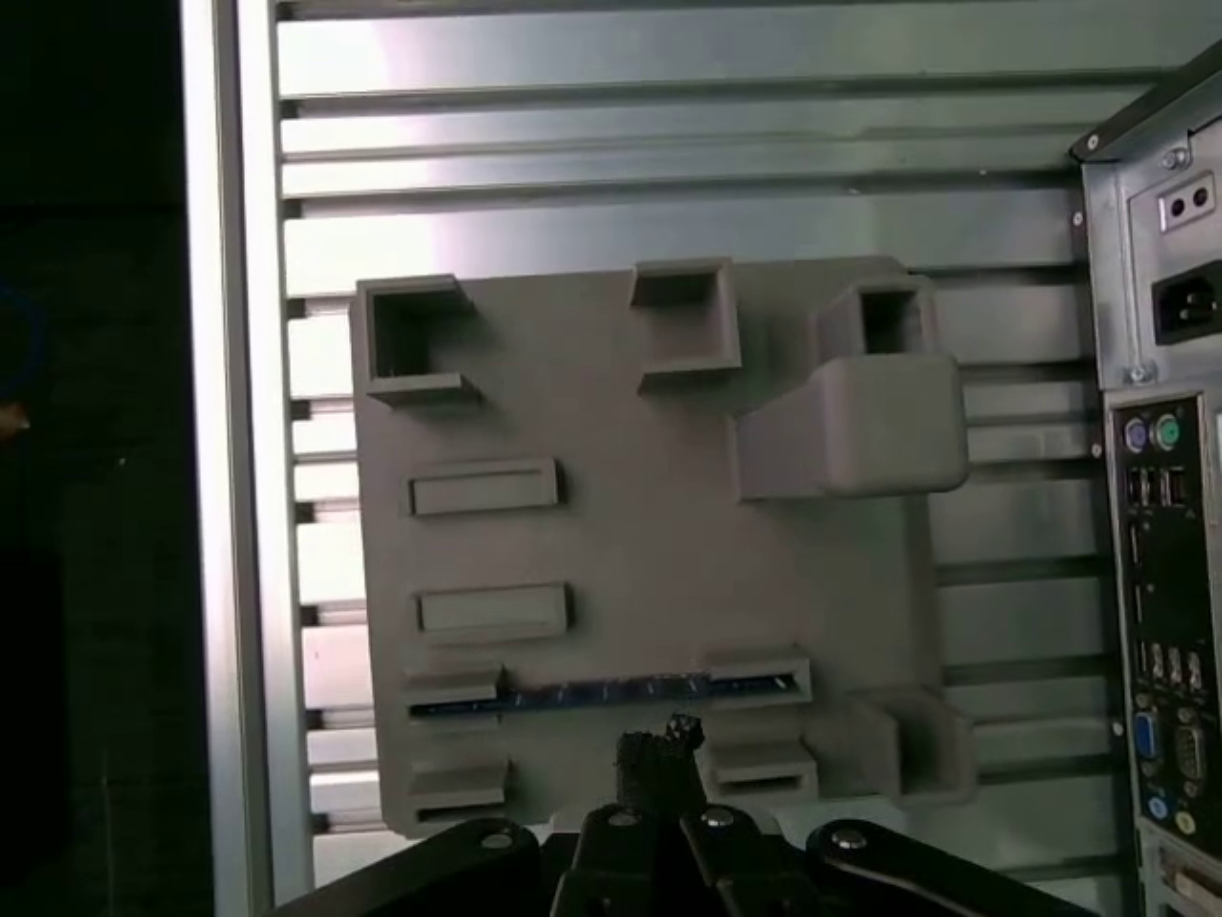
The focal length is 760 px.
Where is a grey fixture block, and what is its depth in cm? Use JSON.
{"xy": [625, 593], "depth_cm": 28.7}
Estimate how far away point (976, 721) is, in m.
0.299
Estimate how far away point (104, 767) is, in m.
1.059
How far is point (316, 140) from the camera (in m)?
0.297
